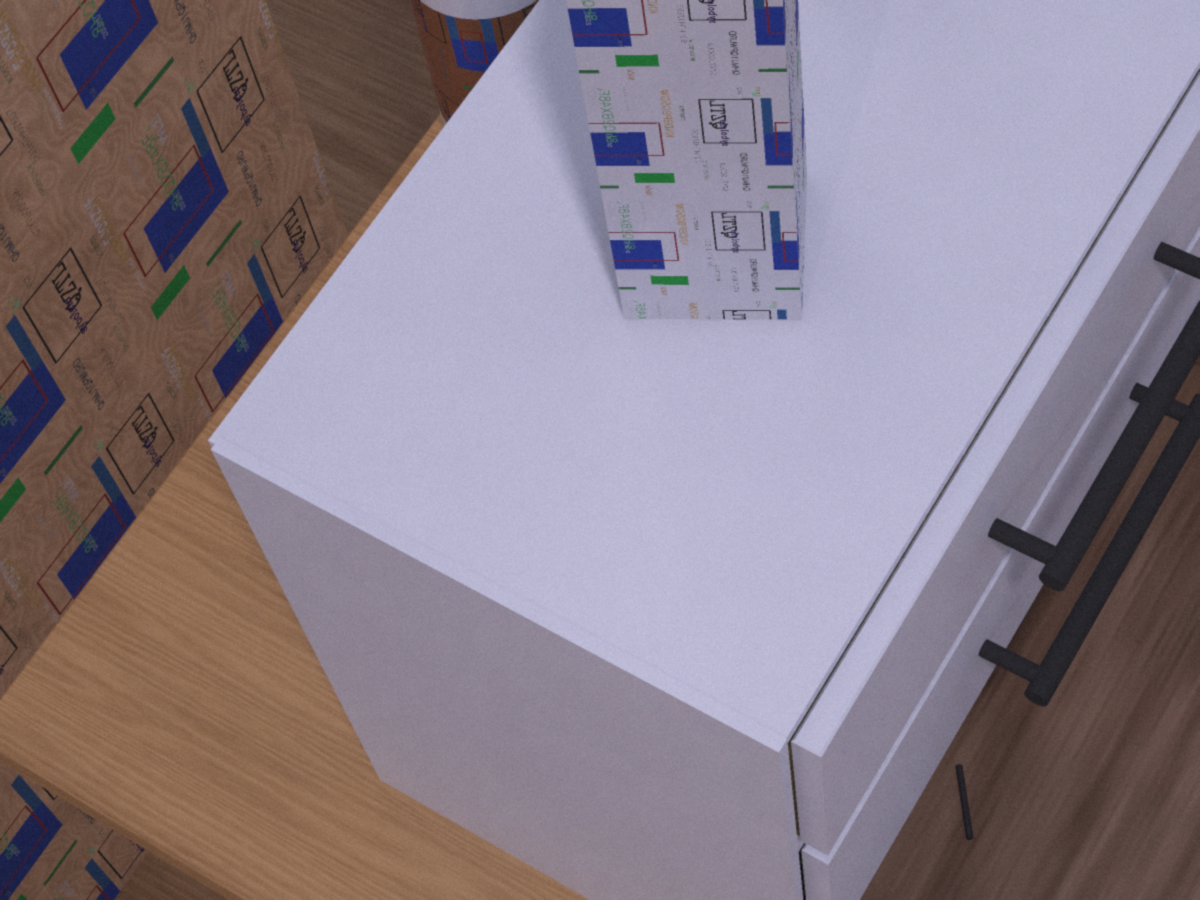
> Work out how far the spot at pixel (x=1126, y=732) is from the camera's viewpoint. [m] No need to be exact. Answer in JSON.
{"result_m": 1.2}
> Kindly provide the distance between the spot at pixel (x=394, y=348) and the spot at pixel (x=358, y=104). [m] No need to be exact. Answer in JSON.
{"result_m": 1.7}
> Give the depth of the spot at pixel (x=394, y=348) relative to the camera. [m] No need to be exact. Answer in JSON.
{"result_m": 0.9}
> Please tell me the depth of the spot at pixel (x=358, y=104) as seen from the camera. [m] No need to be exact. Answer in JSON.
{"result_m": 2.6}
